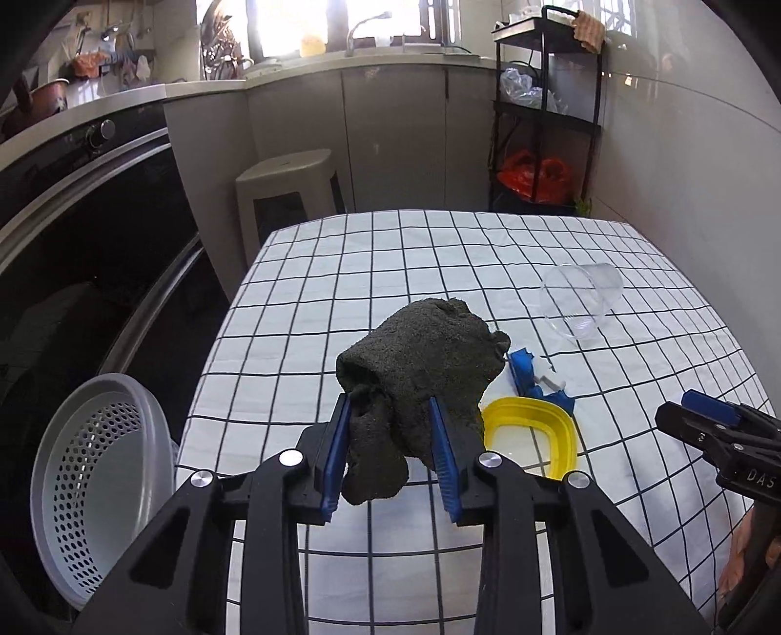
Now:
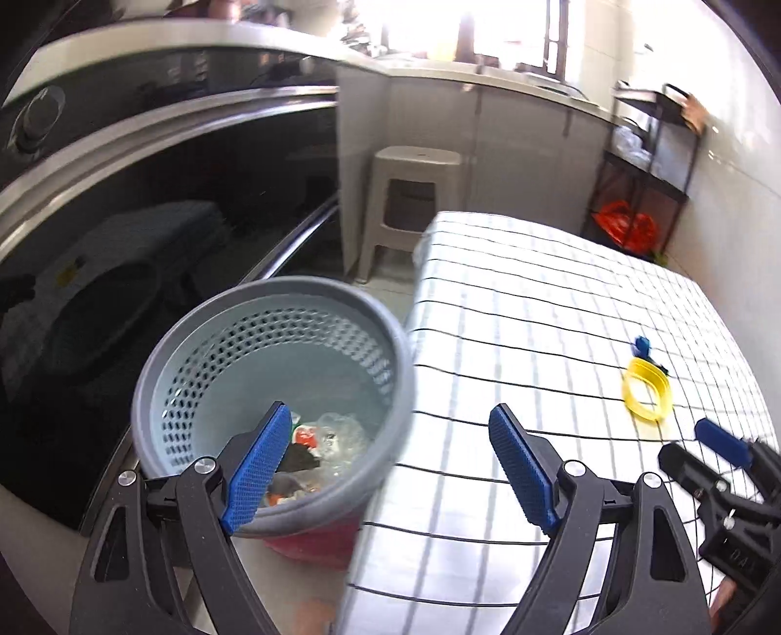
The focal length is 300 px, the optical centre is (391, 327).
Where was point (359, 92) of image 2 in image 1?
[200, 121]
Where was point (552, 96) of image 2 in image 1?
[423, 59]
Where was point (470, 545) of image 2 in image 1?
out of view
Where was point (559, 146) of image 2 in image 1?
[442, 110]
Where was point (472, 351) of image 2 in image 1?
[238, 438]
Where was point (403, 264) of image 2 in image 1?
hidden
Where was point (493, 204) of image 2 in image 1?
[384, 192]
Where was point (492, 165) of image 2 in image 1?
[372, 151]
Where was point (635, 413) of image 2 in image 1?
hidden
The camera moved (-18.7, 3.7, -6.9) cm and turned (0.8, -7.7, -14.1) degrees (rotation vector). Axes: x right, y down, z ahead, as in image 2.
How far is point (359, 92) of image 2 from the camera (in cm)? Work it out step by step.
In image 1: (200, 121)
Lens distortion: too large to triangulate
Depth by eye ≈ 66.3 cm
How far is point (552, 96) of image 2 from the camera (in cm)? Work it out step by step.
In image 1: (423, 59)
Lens distortion: too large to triangulate
Depth by eye ≈ 73.7 cm
